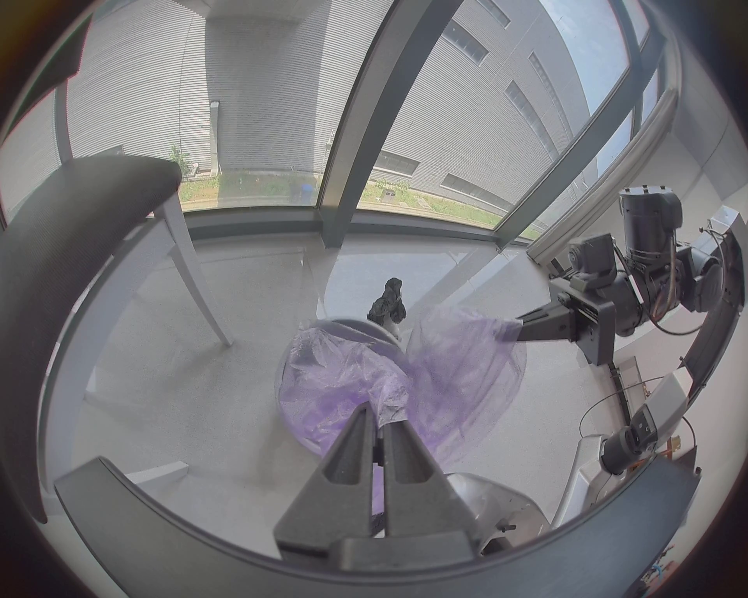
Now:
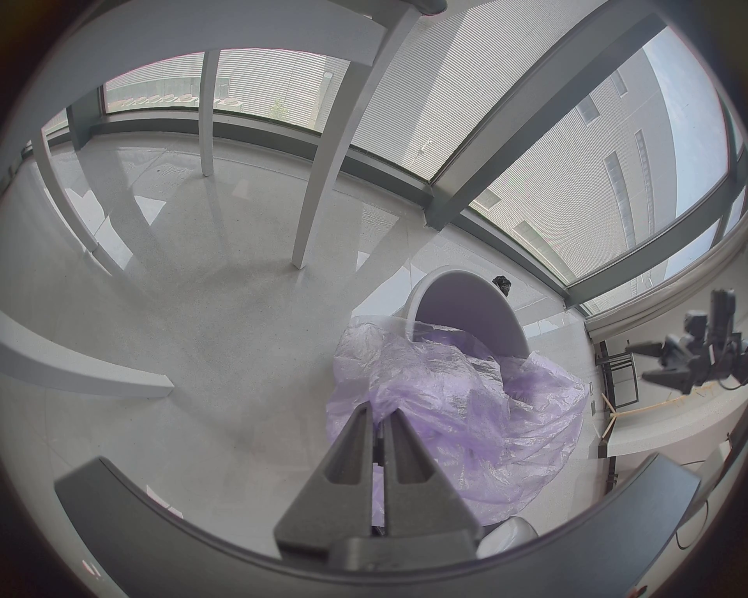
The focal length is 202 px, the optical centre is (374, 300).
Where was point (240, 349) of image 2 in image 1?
[217, 421]
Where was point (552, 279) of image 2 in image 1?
[474, 232]
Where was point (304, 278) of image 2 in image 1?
[237, 351]
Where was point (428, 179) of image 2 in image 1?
[314, 204]
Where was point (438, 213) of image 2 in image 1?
[332, 232]
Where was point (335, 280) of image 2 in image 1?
[260, 340]
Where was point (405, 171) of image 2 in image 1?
[290, 208]
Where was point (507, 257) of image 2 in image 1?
[419, 235]
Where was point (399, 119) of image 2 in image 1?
[262, 170]
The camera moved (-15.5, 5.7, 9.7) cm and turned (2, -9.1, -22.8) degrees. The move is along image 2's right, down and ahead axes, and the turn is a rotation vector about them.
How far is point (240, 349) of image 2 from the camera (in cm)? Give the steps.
Same point in image 1: (217, 421)
Lens distortion: too large to triangulate
Estimated depth ~ 28.8 cm
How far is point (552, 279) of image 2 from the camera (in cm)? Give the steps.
Same point in image 1: (474, 232)
Lens distortion: too large to triangulate
Estimated depth ~ 102.0 cm
